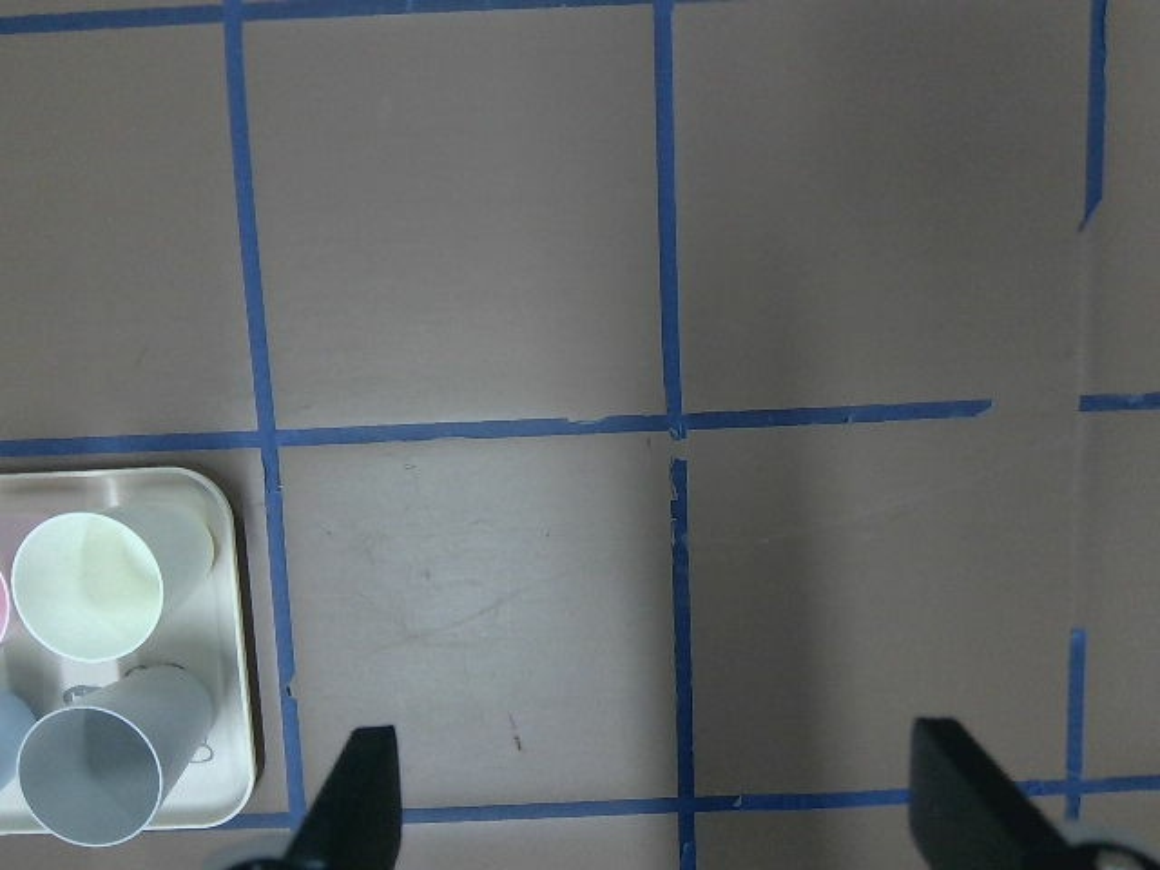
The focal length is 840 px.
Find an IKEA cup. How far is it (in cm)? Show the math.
Position in the image: (102, 760)
Edges: (90, 695), (152, 816)
Span in pixels = √((152 − 90)² + (816 − 695)²) = 136 px
Actual span ≈ 7.2 cm
Depth = focal length × actual span / span in pixels = 840 × 7.2 / 136 = 44.5 cm
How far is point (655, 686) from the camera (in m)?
0.512
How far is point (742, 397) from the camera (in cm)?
49.1
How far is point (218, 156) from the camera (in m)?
0.473
